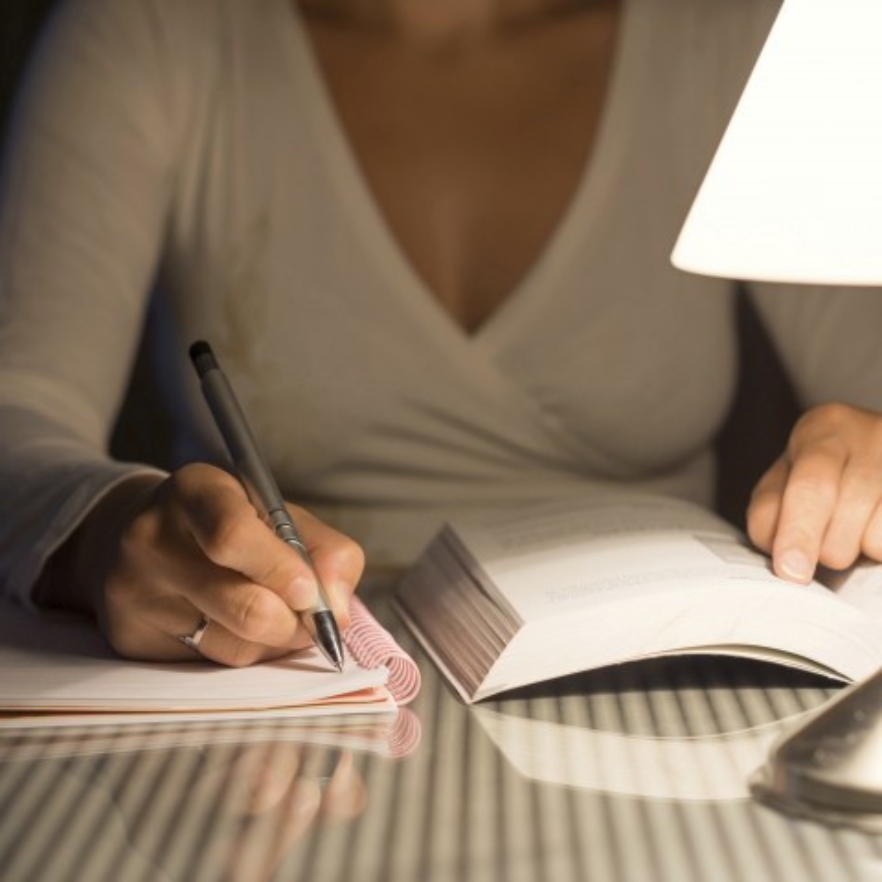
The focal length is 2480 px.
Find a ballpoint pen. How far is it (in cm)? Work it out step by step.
Position in the image: (263, 487)
Opposite edges: (197, 340), (340, 667)
Size in the image = sqrt((340 - 197)^2 + (667 - 340)^2) = 357 px
Physical size ≈ 13.0 cm
Distance from the camera = focal length * physical size / size in the image = 2480 * 13.0 / 357 = 90.3 cm
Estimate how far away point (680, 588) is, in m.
0.869
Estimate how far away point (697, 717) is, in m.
0.847
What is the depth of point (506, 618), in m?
0.875
